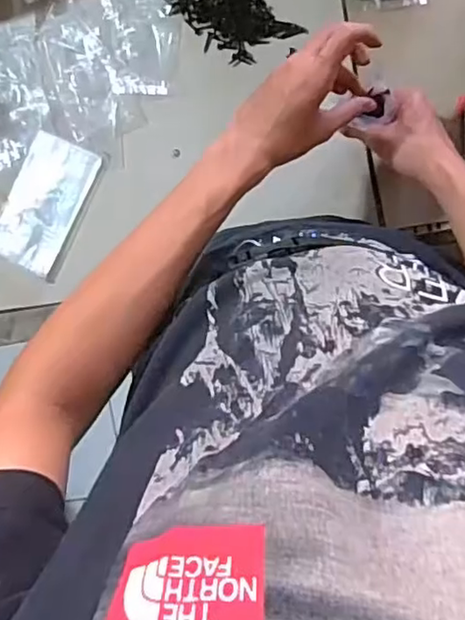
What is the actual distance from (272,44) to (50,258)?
34.6cm

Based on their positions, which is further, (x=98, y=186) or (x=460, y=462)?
(x=98, y=186)

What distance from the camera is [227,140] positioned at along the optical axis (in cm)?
44.4

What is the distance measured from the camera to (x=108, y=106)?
2.034 ft

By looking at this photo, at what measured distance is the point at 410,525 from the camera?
24.2 cm

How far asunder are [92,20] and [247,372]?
474mm

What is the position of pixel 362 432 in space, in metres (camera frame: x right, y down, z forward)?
(0.055, 0.049, 0.277)

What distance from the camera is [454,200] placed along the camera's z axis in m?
0.486

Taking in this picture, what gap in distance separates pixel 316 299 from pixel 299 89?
173 millimetres

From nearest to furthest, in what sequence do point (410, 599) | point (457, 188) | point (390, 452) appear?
point (410, 599), point (390, 452), point (457, 188)

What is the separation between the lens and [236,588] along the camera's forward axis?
0.210m

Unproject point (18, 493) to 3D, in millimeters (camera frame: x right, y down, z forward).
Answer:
(-104, 84, 307)

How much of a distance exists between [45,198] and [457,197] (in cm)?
42.8

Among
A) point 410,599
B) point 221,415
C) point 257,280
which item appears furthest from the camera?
point 257,280

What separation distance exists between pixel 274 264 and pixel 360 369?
11.7 centimetres

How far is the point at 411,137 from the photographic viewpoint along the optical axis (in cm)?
50.8

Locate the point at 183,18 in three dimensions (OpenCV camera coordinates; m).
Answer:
(-0.053, -0.320, 0.598)

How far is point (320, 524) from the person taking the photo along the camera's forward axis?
0.752 ft

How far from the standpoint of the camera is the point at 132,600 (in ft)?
0.701

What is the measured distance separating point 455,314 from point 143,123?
41.0cm

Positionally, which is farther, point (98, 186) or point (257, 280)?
point (98, 186)

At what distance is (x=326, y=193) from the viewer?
2.067 ft
